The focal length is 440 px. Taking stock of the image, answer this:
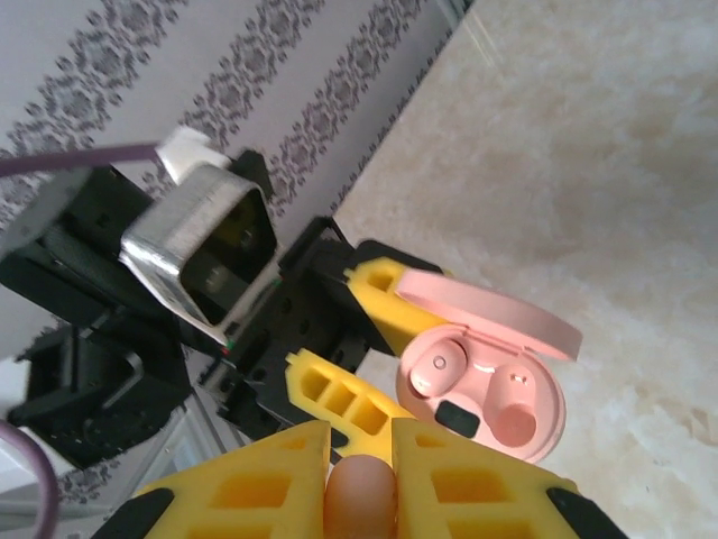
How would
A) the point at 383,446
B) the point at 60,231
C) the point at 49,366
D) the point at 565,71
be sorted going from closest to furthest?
the point at 383,446 → the point at 60,231 → the point at 49,366 → the point at 565,71

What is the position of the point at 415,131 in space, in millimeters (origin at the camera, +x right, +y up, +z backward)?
(81, 206, -637)

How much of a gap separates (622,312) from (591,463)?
4.87 inches

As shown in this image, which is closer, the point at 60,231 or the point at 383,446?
the point at 383,446

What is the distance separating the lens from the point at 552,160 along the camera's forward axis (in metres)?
0.470

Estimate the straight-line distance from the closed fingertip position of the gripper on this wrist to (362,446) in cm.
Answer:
5.6

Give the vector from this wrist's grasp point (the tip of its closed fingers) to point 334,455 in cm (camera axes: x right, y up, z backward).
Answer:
(-0.9, -2.6, -5.6)

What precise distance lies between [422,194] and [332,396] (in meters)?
0.453

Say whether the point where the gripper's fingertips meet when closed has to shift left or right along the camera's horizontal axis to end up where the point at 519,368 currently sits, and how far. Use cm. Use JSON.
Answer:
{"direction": "right", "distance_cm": 5.2}

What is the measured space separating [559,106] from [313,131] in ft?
1.157

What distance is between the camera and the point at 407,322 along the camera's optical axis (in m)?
0.179

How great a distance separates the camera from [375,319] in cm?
19.3

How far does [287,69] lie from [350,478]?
0.644 m

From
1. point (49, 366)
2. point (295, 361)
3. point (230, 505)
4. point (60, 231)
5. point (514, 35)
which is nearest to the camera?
point (230, 505)

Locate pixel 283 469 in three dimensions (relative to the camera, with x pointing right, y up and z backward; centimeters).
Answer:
(-1.2, -3.1, -7.0)

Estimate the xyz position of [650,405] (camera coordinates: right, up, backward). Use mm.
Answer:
(217, -98, -326)

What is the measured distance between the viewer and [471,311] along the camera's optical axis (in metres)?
0.127

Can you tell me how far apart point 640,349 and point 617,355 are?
0.017 metres

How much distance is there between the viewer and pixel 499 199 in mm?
493

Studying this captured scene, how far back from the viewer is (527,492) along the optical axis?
0.062m

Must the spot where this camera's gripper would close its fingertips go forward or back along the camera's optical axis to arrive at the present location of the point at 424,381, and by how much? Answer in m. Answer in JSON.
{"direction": "forward", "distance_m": 0.058}

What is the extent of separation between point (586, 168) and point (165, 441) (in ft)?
2.311

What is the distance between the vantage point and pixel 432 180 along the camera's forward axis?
0.574 metres

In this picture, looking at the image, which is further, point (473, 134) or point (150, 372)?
point (473, 134)

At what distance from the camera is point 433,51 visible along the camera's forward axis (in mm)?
752

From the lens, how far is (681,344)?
1.082ft

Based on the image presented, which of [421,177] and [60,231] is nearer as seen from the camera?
[60,231]
